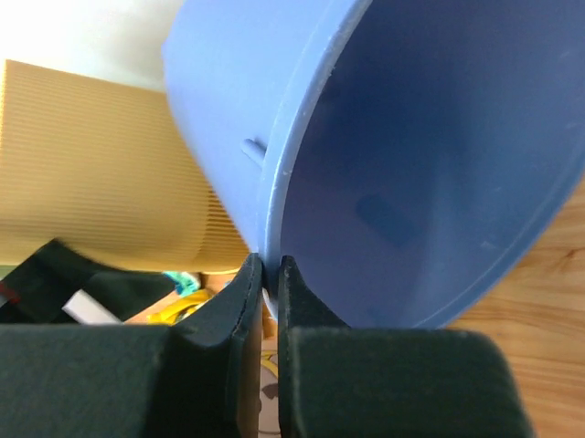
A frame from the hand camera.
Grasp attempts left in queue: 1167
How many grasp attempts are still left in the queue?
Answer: There are 1167 grasp attempts left.
Determine whether the smooth blue tub at <420, 164> or the spot at <182, 189> is closer to the camera.
Answer: smooth blue tub at <420, 164>
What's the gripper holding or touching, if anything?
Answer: It has the rim of a blue container between its fingertips.
what is distance between the spot at <344, 18> and the smooth blue tub at <420, 164>
In cm, please. Just the number.
Answer: 15.5
Depth check: is the spot at <554, 58> in front of the spot at <19, 86> from the camera's point of view?
Answer: yes
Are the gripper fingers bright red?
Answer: No, the gripper fingers are black.
What's the camera depth reading for the spot at <175, 190> (cm)? Just the number.
Answer: 39.9
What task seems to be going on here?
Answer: Grasping a blue container by its rim
